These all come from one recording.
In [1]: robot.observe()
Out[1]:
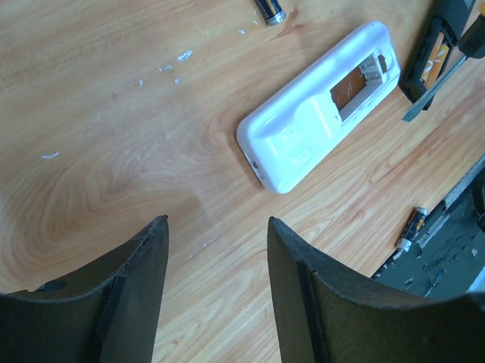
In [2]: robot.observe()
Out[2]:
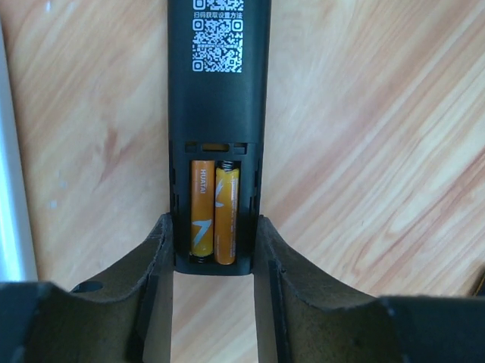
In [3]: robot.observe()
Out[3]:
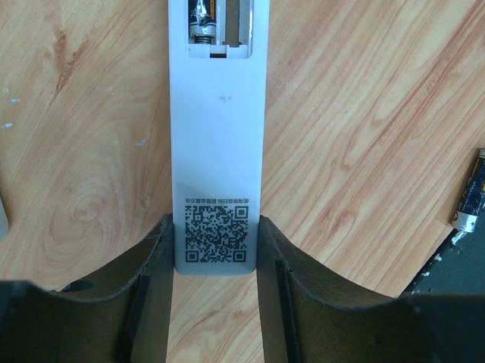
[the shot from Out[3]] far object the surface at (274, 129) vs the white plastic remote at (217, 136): surface at (274, 129)
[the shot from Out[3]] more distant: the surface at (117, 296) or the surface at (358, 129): surface at (358, 129)
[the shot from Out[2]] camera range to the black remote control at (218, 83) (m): 0.123
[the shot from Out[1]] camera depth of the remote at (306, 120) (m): 0.185
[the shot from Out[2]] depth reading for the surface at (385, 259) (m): 0.169
